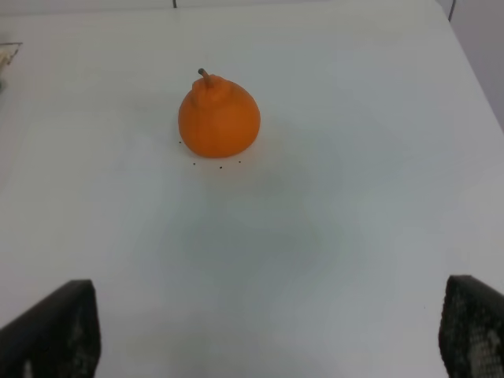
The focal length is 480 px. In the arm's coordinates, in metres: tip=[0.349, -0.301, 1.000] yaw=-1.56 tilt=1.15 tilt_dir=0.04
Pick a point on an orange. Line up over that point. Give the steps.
Orange: pixel (219, 118)
Spot straight below the gripper: below the image
Gap right in the image ≈ -0.035 m
Gap up in the image ≈ 0.307 m
Image right, in the arm's axes = (cos(yaw), sin(yaw)) = (cos(-1.56), sin(-1.56)) = (0.011, -1.000)
Image up, in the arm's axes = (-sin(yaw), cos(yaw)) = (1.000, 0.011)
Move = gap right × image right + gap up × image up = -0.035 × (0.011, -1.000) + 0.307 × (1.000, 0.011) = (0.307, 0.038) m
Target = tip + move = (0.349, -0.301) + (0.307, 0.038) = (0.656, -0.263) m
Length of the move = √(0.307² + 0.038²) = 0.309 m
Already lined up (within 0.02 m)? 0.309 ≥ 0.02, so no
